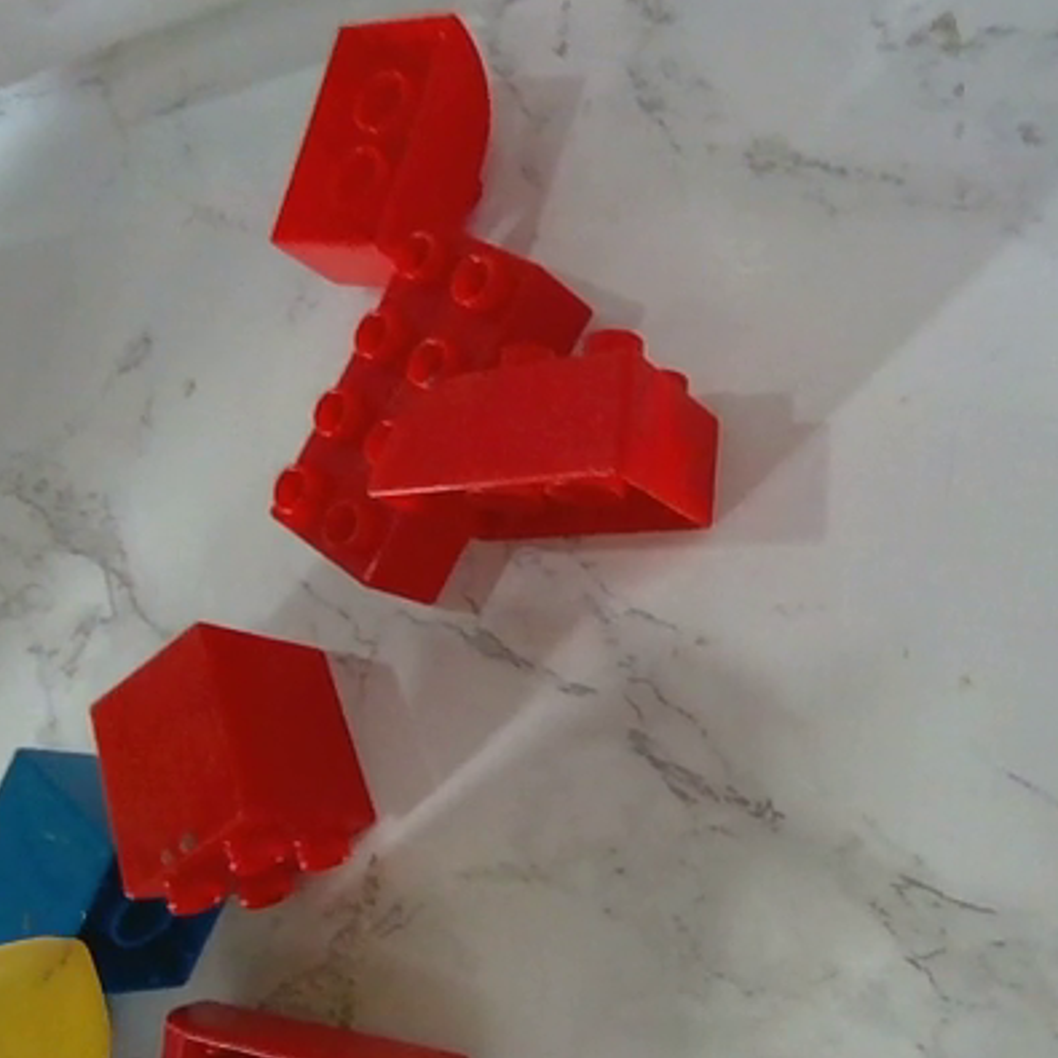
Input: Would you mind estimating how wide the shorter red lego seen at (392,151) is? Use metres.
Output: 0.036 metres.
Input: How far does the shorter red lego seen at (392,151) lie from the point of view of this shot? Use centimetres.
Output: 20.3 centimetres.
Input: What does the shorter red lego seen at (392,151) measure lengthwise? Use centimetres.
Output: 5.2 centimetres.
